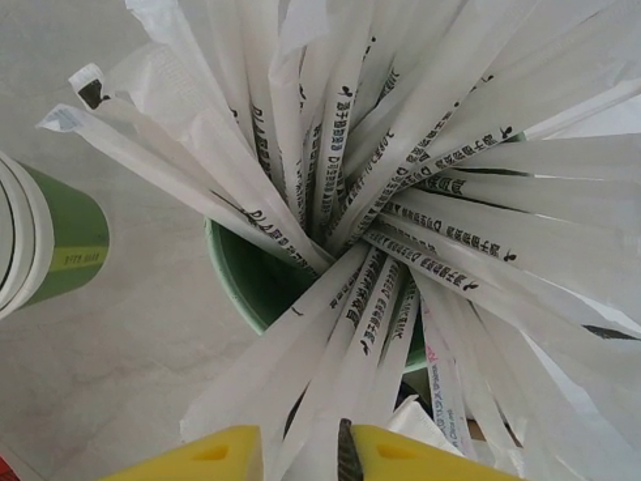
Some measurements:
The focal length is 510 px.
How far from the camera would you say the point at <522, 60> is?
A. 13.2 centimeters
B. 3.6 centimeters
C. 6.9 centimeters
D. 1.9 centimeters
A
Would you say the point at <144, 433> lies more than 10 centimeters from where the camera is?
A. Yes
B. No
A
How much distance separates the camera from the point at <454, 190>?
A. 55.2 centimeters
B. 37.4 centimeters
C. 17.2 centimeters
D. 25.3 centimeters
C
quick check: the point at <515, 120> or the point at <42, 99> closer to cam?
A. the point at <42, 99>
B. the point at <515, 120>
B
